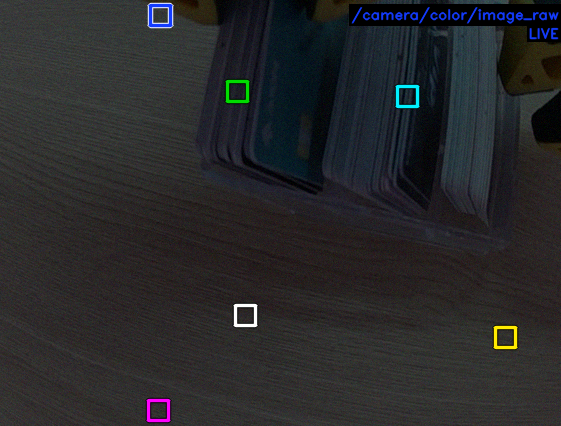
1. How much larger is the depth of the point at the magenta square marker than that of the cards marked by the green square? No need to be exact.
8 centimeters
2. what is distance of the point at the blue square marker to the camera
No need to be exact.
17 centimeters
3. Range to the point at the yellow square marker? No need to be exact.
15 centimeters
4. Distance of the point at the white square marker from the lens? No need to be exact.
16 centimeters
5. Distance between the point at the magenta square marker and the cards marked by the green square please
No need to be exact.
15 centimeters
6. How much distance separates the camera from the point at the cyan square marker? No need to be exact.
9 centimeters
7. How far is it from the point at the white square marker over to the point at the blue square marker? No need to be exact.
15 centimeters
